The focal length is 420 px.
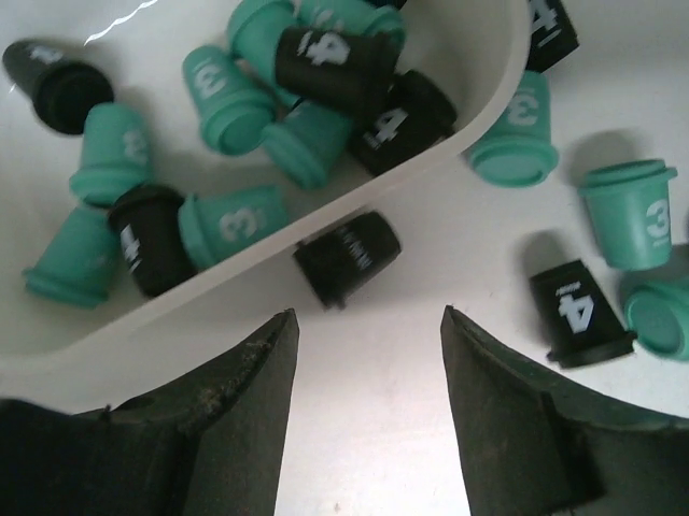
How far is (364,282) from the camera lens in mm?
184

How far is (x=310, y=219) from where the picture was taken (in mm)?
143

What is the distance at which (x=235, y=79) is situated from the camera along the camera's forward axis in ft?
0.59

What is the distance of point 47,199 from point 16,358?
99 millimetres

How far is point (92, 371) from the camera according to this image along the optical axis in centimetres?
21.4

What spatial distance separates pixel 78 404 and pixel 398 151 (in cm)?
20.3

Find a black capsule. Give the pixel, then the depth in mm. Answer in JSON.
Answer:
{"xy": [347, 256], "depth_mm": 177}

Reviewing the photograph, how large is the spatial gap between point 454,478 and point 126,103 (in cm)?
24.7

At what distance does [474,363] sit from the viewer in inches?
4.11

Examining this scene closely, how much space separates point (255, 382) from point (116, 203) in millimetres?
128

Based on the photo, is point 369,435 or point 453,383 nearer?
point 453,383

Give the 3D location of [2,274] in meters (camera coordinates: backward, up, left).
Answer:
(-0.179, -0.006, 0.147)

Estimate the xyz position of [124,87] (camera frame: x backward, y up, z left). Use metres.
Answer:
(-0.212, 0.088, 0.112)

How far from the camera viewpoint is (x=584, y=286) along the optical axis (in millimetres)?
174

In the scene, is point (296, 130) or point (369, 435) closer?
point (296, 130)

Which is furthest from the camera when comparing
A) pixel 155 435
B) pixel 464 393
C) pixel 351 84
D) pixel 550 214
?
pixel 550 214

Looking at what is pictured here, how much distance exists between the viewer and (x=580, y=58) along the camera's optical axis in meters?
0.20

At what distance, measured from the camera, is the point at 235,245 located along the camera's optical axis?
0.18 metres
